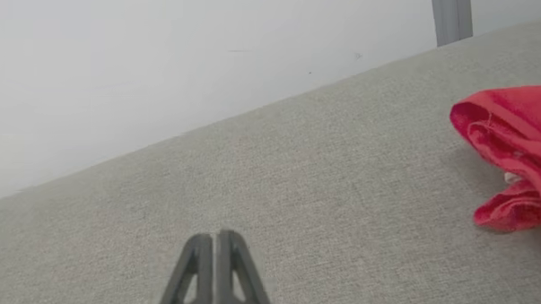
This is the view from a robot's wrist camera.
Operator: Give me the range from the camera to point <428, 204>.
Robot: 27.7 centimeters.
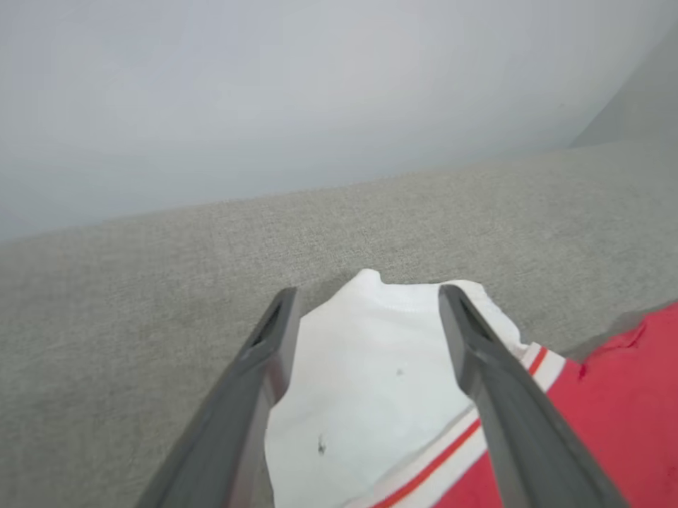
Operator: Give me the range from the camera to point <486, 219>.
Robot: 28.2 centimeters.
